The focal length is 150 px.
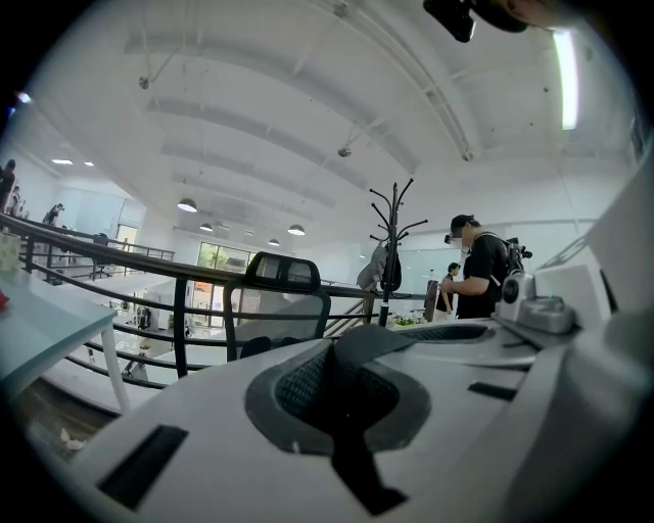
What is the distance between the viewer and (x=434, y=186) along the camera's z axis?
105.14 inches

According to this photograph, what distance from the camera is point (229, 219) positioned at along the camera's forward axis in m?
4.91

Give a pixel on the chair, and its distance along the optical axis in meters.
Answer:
[277,301], 0.709 meters

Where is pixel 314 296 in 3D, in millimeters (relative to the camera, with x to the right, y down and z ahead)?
(-76, 185, 791)

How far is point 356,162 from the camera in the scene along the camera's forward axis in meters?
2.97

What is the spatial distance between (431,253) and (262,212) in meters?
5.51

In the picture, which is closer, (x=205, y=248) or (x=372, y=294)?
(x=372, y=294)

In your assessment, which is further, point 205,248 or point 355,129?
point 205,248

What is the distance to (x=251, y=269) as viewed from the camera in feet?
2.10

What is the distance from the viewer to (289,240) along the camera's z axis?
19.842 feet

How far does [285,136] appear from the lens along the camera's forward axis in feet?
8.22

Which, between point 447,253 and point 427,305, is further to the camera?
point 447,253

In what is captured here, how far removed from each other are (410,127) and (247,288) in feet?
9.95

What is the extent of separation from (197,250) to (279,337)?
6.28 meters

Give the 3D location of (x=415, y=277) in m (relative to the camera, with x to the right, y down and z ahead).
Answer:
(2.441, 0.448, 4.005)

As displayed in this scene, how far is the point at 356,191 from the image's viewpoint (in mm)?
3902

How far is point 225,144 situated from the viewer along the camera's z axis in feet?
8.30

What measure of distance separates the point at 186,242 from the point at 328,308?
21.292 ft
